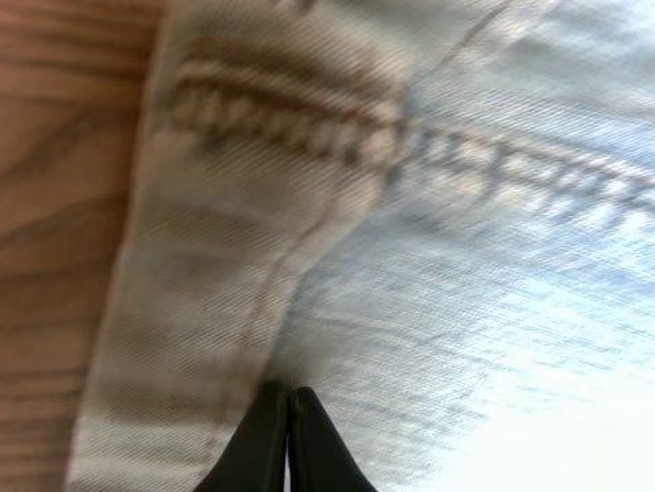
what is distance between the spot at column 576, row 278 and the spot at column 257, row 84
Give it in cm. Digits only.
8.5

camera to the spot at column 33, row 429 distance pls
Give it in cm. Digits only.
10.4

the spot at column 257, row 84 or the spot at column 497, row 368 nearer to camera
spot at column 257, row 84

